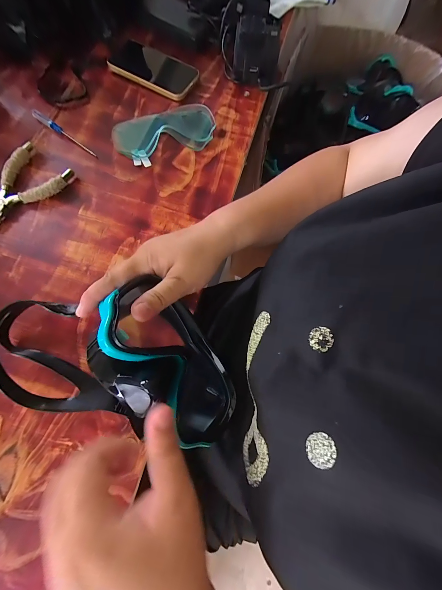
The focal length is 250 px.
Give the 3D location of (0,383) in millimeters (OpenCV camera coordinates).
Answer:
(-221, 89, 248)

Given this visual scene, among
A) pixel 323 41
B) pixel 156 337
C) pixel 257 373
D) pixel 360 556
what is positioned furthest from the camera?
pixel 323 41

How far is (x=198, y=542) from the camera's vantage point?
14.5 centimetres

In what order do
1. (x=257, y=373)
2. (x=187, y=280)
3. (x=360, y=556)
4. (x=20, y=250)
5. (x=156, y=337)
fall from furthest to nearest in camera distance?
1. (x=20, y=250)
2. (x=156, y=337)
3. (x=187, y=280)
4. (x=257, y=373)
5. (x=360, y=556)

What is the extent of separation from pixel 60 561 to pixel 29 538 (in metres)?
0.180

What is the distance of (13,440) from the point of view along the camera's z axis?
262mm

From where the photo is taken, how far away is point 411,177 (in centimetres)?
16.4

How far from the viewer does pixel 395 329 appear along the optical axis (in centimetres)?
15.1

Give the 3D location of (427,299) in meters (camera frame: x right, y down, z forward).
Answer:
(0.120, 0.003, 0.144)

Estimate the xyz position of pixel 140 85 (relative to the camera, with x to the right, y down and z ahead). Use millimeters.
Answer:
(-137, -358, 424)

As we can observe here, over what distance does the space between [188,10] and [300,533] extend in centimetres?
70.3

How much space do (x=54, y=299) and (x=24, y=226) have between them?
0.121 metres

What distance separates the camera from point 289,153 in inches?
24.07

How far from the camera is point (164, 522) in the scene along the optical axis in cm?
14.0

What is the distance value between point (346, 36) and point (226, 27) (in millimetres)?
511

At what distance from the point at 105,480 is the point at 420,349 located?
206mm

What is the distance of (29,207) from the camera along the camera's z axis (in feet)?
1.135

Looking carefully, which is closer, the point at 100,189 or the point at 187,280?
the point at 187,280

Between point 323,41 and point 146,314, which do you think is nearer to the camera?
point 146,314

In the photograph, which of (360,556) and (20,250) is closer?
(360,556)

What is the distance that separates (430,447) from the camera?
0.115 meters

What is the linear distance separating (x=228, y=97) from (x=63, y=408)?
51.3 centimetres

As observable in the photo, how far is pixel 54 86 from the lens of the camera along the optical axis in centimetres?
41.1
